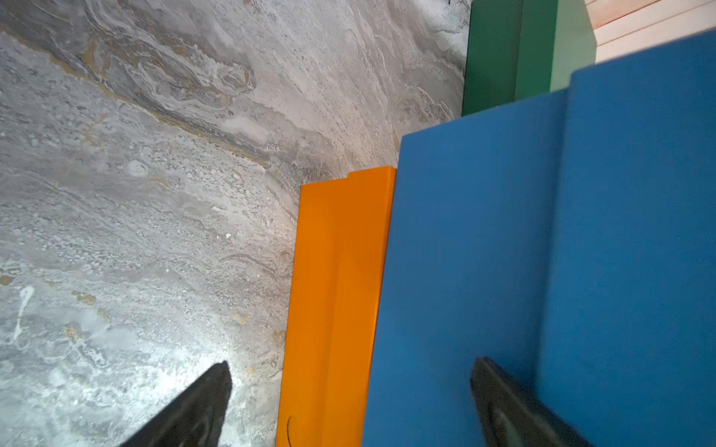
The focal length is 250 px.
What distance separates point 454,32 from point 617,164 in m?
0.413

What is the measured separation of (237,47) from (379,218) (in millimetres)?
175

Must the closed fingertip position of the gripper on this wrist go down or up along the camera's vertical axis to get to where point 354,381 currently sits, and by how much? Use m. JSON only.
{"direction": "down", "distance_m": 0.039}

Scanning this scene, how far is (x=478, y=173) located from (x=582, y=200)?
3.8cm

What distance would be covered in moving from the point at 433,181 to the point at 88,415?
9.78 inches

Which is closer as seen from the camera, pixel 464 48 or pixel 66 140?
pixel 66 140

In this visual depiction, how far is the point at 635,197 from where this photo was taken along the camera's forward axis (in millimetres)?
68

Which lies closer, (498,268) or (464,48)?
(498,268)

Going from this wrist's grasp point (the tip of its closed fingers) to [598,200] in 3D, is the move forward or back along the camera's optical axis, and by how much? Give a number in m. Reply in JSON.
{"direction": "back", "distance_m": 0.021}

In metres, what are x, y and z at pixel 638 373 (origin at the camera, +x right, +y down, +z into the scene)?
(0.075, 0.035, 0.065)

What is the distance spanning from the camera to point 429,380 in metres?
0.117

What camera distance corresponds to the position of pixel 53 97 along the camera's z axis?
5.61 inches

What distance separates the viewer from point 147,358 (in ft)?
0.572

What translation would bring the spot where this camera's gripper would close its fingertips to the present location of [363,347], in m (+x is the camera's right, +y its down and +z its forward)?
(0.007, 0.017, 0.056)

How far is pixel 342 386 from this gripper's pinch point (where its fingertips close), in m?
0.084

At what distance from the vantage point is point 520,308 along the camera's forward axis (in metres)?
0.092

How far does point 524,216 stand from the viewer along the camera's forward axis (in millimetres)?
93

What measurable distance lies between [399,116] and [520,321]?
0.277m

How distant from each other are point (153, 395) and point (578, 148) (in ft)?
0.887

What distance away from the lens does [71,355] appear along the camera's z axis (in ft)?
0.498

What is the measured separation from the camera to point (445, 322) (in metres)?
0.113

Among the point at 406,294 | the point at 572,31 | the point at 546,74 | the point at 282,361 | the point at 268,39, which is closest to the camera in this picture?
the point at 406,294

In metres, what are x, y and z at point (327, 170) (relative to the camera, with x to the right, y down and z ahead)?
(-0.026, -0.055, 0.255)

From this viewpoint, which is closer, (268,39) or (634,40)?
(268,39)

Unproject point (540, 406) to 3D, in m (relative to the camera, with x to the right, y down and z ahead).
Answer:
(0.051, 0.046, 0.068)

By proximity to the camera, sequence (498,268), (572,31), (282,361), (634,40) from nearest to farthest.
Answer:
(498,268) → (282,361) → (572,31) → (634,40)

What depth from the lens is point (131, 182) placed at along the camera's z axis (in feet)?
0.540
